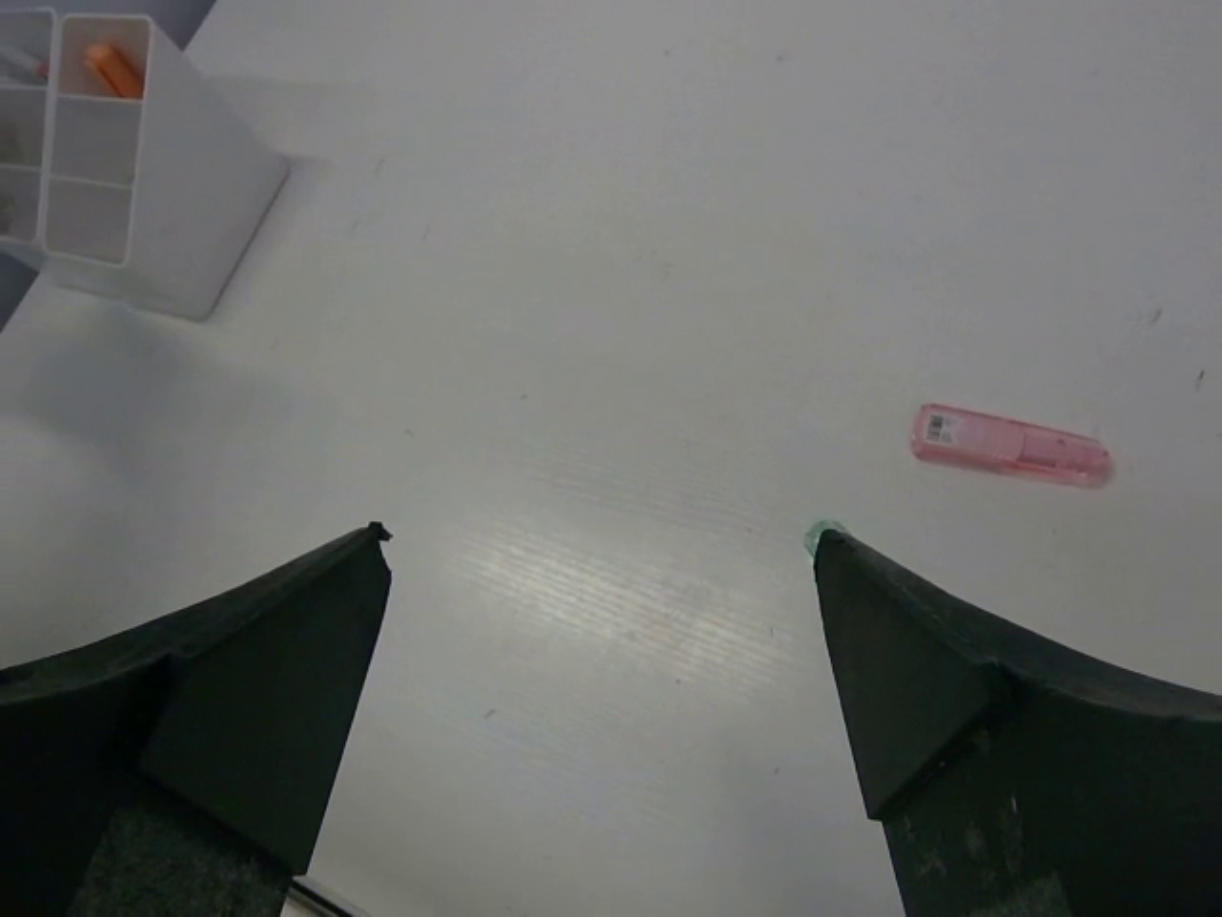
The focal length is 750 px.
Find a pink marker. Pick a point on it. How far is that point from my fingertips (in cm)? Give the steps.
Where the fingertips would meet: at (598, 550), depth ≈ 14.9 cm
Pink marker: at (948, 434), depth ≈ 35.3 cm
Forward = object depth − fingertip depth = 35.3 − 14.9 = 20.4 cm
Right of the fingertips ≈ 15.7 cm
Down from the fingertips ≈ -2.8 cm
Straight-line distance = √(forward² + right² + down²) = √(20.4² + 15.7² + (-2.8)²) = 25.9 cm
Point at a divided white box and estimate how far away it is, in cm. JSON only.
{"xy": [138, 199], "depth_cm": 48.2}
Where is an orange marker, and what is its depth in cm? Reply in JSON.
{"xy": [104, 58], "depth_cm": 50.5}
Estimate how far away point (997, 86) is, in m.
0.429
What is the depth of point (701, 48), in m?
0.507
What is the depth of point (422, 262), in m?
0.510
